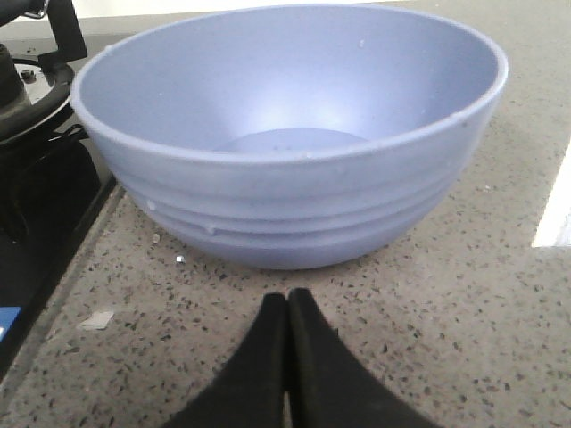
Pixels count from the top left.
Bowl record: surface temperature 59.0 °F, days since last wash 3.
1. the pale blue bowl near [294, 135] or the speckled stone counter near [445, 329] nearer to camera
The speckled stone counter
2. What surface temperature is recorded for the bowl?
The bowl's recorded surface temperature is 59.0 °F.
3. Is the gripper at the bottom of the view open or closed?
Closed
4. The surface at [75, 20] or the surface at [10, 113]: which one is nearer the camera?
The surface at [10, 113]
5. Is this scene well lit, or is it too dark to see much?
Well lit
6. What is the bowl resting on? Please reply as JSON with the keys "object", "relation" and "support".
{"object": "bowl", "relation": "on", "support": "speckled counter"}
